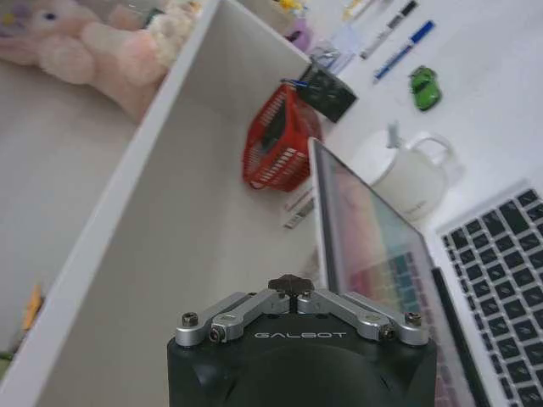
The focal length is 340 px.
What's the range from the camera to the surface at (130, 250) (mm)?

512

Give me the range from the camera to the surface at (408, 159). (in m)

0.363

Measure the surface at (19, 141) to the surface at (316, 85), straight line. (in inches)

22.9

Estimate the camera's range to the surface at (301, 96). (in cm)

70.4

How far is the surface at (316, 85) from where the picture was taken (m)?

0.685

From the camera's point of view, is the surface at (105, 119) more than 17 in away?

yes

